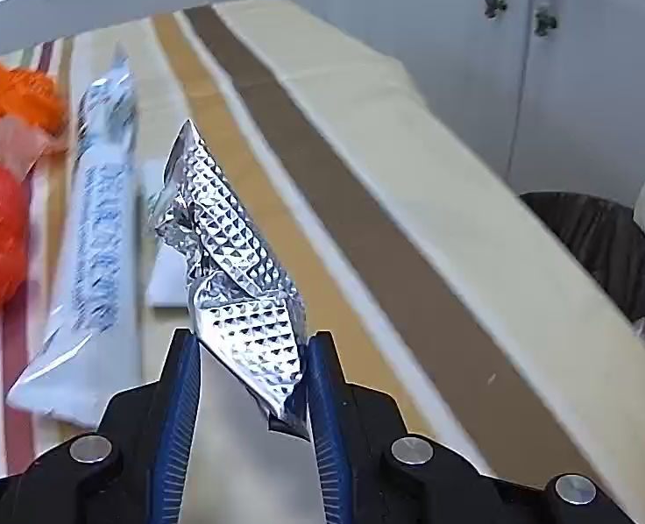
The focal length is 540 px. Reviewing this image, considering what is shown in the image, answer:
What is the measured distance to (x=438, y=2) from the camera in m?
0.661

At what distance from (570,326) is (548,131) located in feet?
1.601

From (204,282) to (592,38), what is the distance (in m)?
0.532

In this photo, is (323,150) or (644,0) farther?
(644,0)

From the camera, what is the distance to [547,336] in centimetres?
18.3

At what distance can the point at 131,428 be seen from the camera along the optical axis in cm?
8.7

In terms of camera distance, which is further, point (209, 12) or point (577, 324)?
point (209, 12)

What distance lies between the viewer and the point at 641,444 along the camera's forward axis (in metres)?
0.148

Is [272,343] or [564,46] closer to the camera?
[272,343]

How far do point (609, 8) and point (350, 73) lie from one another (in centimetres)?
32.3

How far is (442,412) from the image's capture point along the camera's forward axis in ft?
0.538

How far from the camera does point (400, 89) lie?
32.2 centimetres

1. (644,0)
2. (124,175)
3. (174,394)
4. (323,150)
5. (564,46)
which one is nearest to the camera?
(174,394)

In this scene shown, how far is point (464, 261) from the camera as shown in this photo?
0.212 metres

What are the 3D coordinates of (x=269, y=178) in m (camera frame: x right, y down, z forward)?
(-0.025, -0.040, 0.257)

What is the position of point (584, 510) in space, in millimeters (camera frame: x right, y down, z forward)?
(40, 38, 69)

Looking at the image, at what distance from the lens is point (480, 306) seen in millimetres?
195

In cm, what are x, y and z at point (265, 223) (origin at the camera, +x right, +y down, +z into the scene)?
(-2.4, -1.6, 23.2)

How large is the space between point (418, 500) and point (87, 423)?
0.111 metres

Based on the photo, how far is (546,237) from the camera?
22.0 cm

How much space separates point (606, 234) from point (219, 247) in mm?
500

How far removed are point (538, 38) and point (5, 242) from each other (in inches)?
22.77

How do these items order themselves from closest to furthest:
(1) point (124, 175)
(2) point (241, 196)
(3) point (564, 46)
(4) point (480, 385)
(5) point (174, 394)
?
(5) point (174, 394) < (4) point (480, 385) < (1) point (124, 175) < (2) point (241, 196) < (3) point (564, 46)
